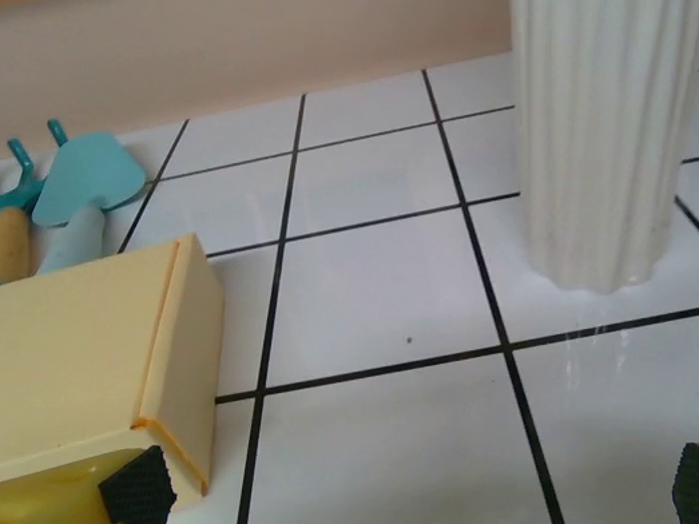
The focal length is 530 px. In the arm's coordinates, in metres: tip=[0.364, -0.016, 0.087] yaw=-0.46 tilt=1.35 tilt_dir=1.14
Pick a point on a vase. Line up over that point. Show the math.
Vase: pixel (611, 115)
Spot straight below the gripper: below the image
Offset right in the image ~ 0.065 m
Offset up in the image ~ 0.112 m
Image right, in the arm's axes = (cos(yaw), sin(yaw)) = (cos(-0.46), sin(-0.46)) = (0.896, -0.444)
Image up, in the arm's axes = (-sin(yaw), cos(yaw)) = (0.444, 0.896)
Move = offset right * image right + offset up * image up = 0.065 * (0.896, -0.444) + 0.112 * (0.444, 0.896) = (0.108, 0.071) m
New position = tip + move = (0.364, -0.016) + (0.108, 0.071) = (0.472, 0.055) m
Distance to move = sqrt(0.108**2 + 0.071**2) = 0.129 m
Lined up before the move (within 0.02 m)? 0.129 >= 0.02, so no
